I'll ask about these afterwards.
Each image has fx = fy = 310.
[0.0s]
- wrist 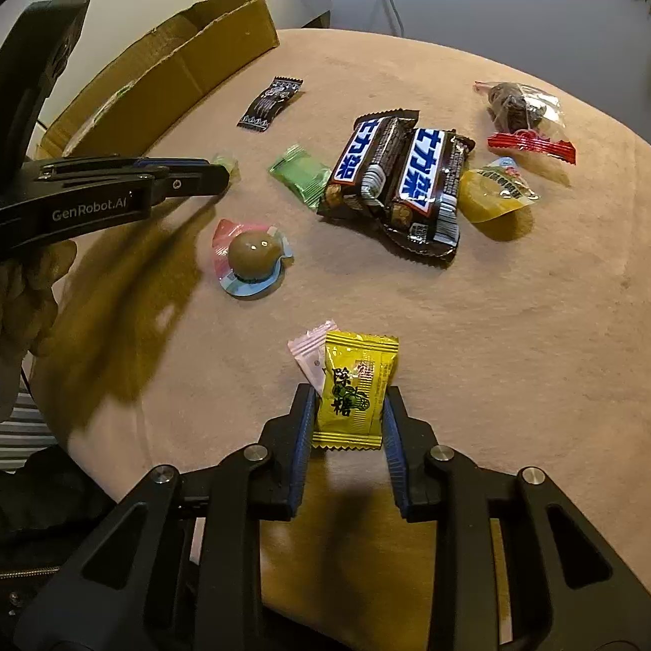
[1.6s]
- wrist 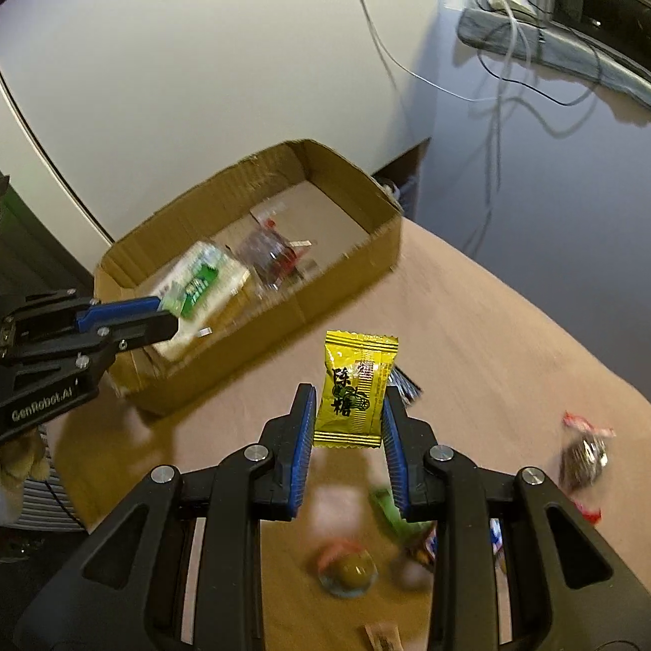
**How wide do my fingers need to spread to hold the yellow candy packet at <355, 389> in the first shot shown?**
Around 2.4 centimetres

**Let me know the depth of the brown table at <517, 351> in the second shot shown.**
Around 22.1 centimetres

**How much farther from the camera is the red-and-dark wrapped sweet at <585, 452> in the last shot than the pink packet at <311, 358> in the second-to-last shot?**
2.5 centimetres

